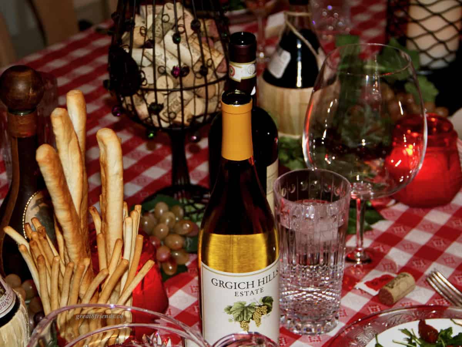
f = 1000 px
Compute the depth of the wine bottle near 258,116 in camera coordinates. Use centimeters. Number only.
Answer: 110.7
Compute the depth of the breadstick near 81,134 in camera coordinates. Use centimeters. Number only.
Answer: 97.6
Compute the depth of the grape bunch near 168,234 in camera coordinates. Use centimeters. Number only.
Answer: 115.0
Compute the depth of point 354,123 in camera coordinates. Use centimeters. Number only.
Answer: 114.8
